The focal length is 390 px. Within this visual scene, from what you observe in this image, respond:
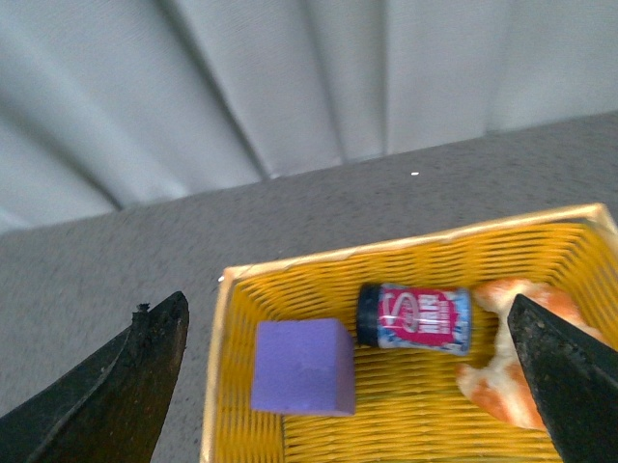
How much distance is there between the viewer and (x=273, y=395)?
0.24m

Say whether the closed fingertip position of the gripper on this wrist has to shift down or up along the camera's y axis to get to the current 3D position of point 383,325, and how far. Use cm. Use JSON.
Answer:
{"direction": "down", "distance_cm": 4.4}

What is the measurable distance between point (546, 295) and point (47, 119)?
1.425 feet

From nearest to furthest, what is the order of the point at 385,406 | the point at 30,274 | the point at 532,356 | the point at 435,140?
the point at 532,356
the point at 385,406
the point at 435,140
the point at 30,274

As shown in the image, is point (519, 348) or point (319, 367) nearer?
point (519, 348)

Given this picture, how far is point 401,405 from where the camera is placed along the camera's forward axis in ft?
0.92

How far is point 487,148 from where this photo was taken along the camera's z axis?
380mm

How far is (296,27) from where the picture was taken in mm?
264

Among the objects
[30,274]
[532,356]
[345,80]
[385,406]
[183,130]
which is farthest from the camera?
[30,274]

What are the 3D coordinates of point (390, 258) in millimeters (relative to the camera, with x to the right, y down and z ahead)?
(61, 16, 289)

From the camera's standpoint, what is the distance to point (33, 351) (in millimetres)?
387

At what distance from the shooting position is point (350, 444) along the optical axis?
278 millimetres

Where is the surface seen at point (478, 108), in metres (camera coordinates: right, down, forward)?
(0.157, -0.119, 0.353)

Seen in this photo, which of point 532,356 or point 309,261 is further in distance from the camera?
point 309,261

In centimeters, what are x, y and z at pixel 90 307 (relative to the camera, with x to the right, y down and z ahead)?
(-22.7, 7.3, 39.7)

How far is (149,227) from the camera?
1.415 ft

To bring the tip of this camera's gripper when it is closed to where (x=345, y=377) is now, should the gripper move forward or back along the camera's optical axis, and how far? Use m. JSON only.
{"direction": "forward", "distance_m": 0.164}

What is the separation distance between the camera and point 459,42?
282mm

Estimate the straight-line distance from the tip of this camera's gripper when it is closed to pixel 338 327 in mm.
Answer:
166

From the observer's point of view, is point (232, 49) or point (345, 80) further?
point (345, 80)

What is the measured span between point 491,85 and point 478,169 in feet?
0.25

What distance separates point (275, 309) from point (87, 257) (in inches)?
9.85

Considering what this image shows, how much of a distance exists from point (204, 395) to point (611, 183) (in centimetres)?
39.8

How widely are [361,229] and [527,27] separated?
0.21 meters

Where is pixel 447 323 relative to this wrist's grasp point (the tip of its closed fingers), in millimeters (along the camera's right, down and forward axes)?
(83, 40, 156)

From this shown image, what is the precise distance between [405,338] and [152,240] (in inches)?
11.45

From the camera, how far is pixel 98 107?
1.082 feet
